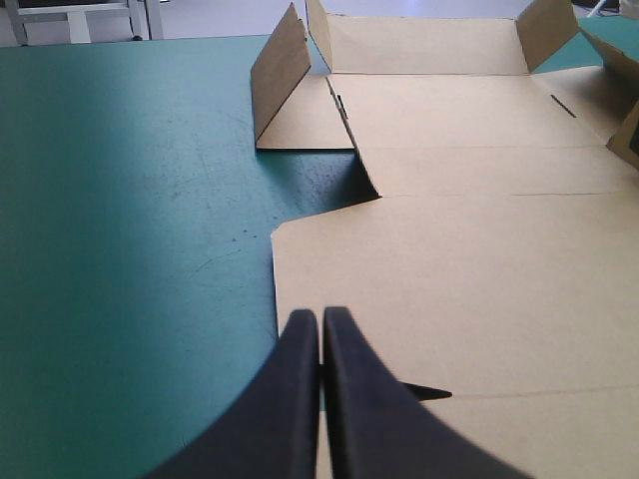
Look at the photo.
How far from the camera would you say the point at x=400, y=153 is? No need to be exact.
about 0.51 m
At what distance from the camera does the point at x=267, y=324 appear? No need to be exact.
about 0.33 m
What's the depth to the point at x=194, y=384? No need to be exact.
about 0.29 m
For this image, determine the depth of the point at x=588, y=342. No need to be exact.
about 0.33 m
Is the point at x=340, y=442 at a shallower depth than the point at x=191, y=205? (yes/no)
yes
Is the separation between the point at x=346, y=341 and the camera under 0.2 m? (yes/no)
yes
